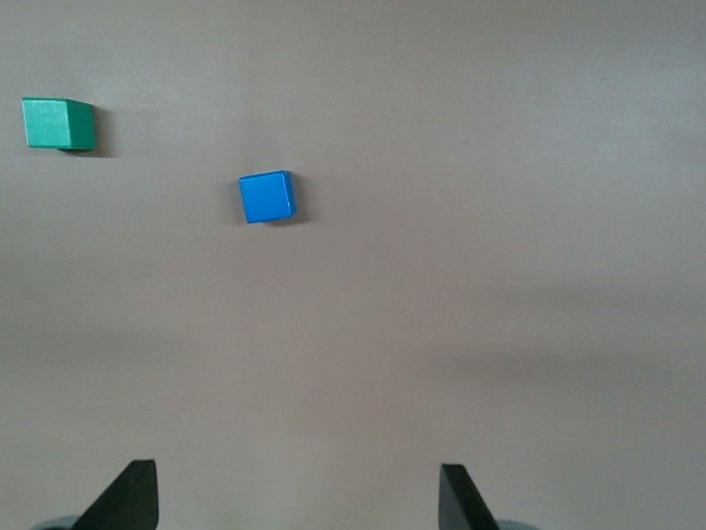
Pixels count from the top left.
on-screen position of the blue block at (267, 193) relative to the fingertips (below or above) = above
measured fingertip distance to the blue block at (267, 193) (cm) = 39.5
